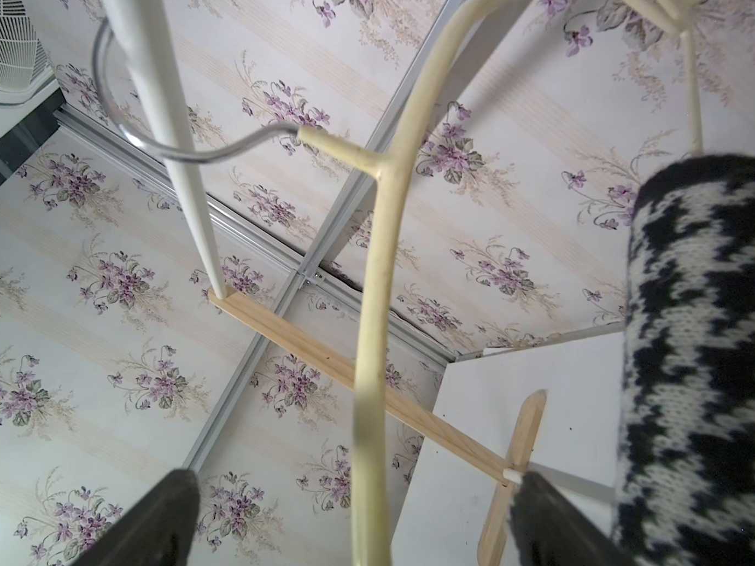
The silver hook at (187, 156), relative to the gripper: left side or right side?
left

if the hand moves 10 cm straight ahead, does it still fall short of the silver hook at (187, 156)
Return a boolean.
false

Up-down offset from the TCP line to the silver hook at (187, 156), per the wrist camera in cm? Just the number. Use signs: + is up.
6.4

